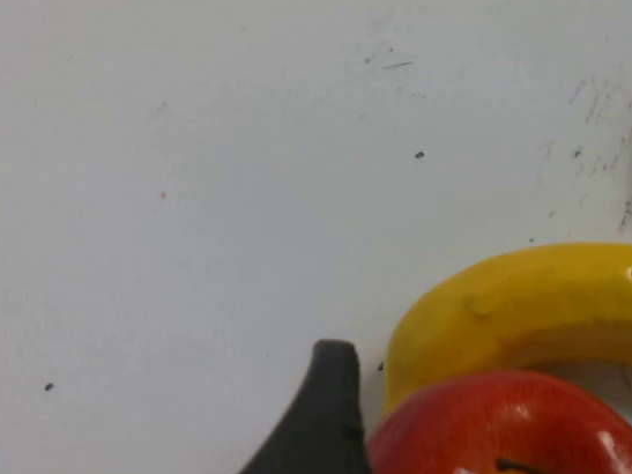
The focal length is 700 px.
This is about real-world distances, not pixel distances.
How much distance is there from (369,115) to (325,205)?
54 millimetres

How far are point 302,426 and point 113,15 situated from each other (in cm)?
36.8

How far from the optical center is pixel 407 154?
302 mm

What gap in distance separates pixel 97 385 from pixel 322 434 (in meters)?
0.202

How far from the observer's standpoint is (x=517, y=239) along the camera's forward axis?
0.268m

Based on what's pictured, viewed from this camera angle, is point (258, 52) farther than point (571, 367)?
Yes

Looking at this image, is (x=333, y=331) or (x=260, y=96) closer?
(x=333, y=331)

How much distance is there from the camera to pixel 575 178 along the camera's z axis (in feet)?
0.920

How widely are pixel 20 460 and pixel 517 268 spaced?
0.185 meters

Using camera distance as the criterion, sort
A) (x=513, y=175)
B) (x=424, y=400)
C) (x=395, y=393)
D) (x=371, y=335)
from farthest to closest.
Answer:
(x=513, y=175)
(x=371, y=335)
(x=395, y=393)
(x=424, y=400)

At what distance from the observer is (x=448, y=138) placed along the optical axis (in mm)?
304

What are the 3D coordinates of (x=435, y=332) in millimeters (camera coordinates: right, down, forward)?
(37, 29, 216)

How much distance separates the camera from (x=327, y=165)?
30.6 centimetres

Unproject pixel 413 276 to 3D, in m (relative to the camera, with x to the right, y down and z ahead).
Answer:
(0.037, 0.015, 0.266)

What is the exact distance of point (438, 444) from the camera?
0.151 meters

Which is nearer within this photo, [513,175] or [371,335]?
[371,335]

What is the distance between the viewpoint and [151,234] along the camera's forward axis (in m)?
0.301

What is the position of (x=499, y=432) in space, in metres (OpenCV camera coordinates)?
(0.039, 0.042, 0.150)

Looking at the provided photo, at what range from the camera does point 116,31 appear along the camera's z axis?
39.0 cm

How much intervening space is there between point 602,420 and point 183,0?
0.330 meters

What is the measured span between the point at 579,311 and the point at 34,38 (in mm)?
333

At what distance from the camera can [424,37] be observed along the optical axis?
344mm

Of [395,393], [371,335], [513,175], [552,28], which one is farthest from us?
[552,28]
